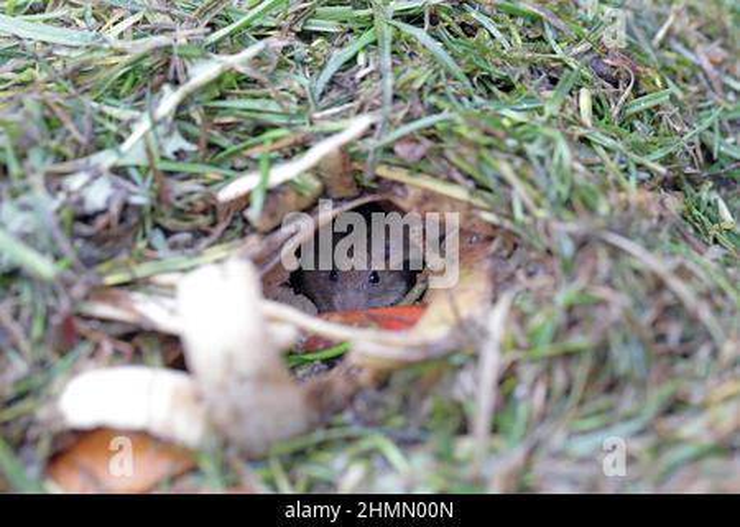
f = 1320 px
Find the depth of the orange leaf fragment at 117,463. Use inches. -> 12.2 inches
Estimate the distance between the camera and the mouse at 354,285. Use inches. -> 15.6 inches
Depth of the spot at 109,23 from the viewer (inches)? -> 15.3 inches
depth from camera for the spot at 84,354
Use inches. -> 12.3 inches
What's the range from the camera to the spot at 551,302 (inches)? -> 12.4 inches
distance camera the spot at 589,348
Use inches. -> 12.0 inches
